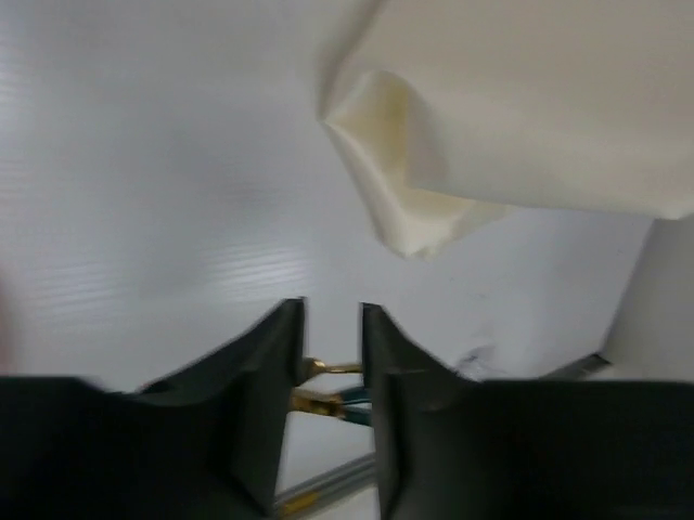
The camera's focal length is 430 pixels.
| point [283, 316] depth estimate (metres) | 0.125 |
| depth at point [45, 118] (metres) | 0.191 |
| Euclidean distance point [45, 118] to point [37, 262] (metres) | 0.071 |
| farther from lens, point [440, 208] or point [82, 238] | point [440, 208] |
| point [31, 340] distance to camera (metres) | 0.225 |
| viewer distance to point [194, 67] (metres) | 0.215 |
